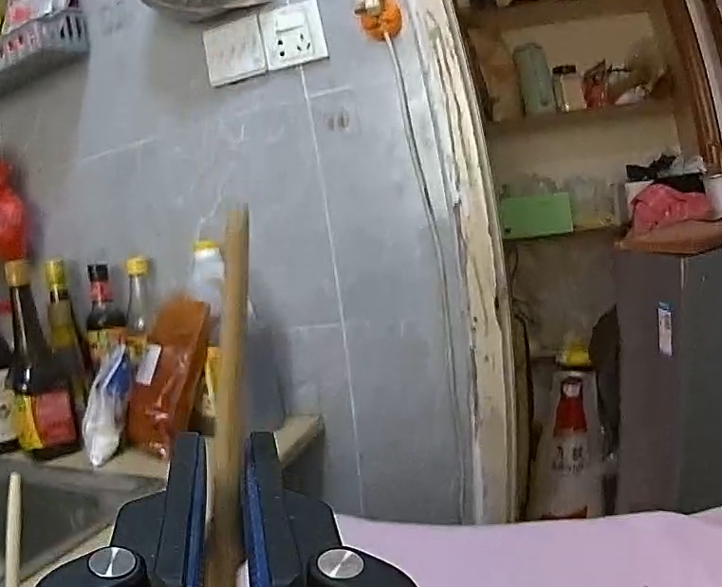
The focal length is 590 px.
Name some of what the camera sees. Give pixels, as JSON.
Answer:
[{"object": "wooden chopstick", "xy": [231, 346]}]

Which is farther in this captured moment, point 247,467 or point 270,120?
point 270,120

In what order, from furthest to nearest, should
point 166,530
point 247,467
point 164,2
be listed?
point 164,2 > point 247,467 > point 166,530

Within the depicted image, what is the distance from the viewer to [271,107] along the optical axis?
738mm

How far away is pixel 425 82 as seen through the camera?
0.69 m

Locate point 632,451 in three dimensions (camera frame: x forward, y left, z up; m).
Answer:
(1.333, -0.709, -0.384)

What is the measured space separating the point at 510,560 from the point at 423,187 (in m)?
0.46

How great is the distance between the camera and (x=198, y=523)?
86 millimetres

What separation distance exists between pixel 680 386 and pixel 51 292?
1.12 metres

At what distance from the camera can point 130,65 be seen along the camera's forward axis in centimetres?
78.2

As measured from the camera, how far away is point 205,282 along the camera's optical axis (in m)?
0.72

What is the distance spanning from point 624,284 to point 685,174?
59.8 cm

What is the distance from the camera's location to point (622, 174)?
72.12 inches

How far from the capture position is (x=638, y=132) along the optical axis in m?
1.80

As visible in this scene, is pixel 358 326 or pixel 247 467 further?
pixel 358 326

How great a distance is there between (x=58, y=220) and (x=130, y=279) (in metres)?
0.19

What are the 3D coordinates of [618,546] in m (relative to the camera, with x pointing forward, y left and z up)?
(0.351, -0.188, -0.168)

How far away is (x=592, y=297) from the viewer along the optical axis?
190.5cm
